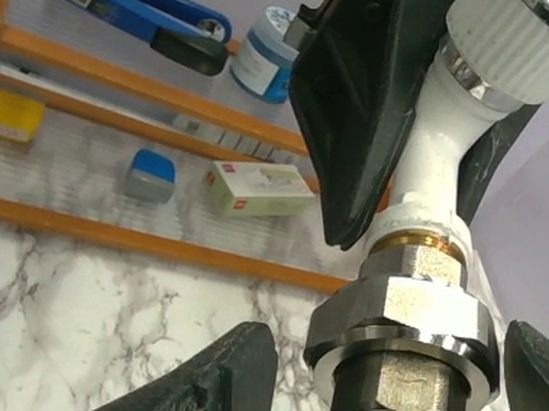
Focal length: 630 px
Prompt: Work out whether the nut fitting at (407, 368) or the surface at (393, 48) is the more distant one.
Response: the surface at (393, 48)

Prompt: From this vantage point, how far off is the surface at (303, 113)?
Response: roughly 21.4 centimetres

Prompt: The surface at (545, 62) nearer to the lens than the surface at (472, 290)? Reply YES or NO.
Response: YES

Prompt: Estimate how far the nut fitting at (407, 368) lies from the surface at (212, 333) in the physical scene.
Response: roughly 50.7 centimetres

